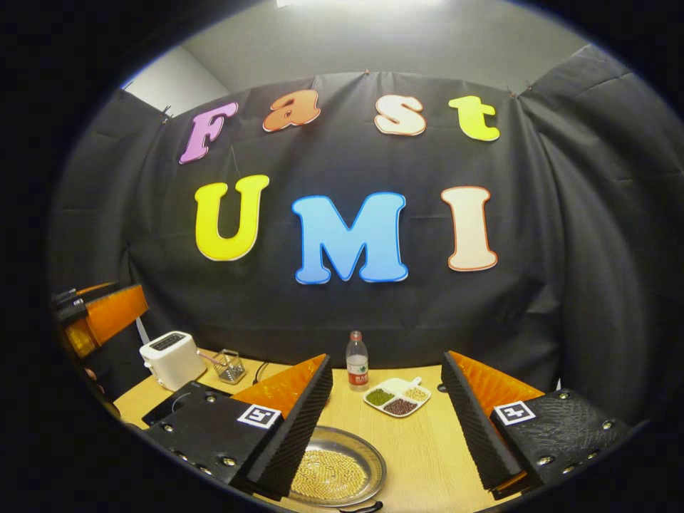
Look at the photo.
In terms of distance to the camera, which is greater: the spot at pixel (504, 296) or the spot at pixel (353, 408)?
Answer:
the spot at pixel (504, 296)
Based on this photo, what's the distance between the spot at pixel (216, 310) and the spot at pixel (426, 282)?
Answer:
approximately 737 mm
Of the two, the spot at pixel (194, 219) and the spot at pixel (460, 209), which is closest to the camera?
Answer:
the spot at pixel (460, 209)
Distance of the spot at pixel (426, 282) from the lens?
Answer:
approximately 647 mm
Estimate how far the spot at pixel (506, 121) lies from the spot at pixel (353, 408) in the physical scene.
Answer:
approximately 1232 mm
Please tell me the depth of the spot at pixel (216, 310) as seen from the camera.
Answer:
approximately 728 mm
How far into the scene is the spot at pixel (506, 121), counting from the camera?
Answer:
approximately 557 mm
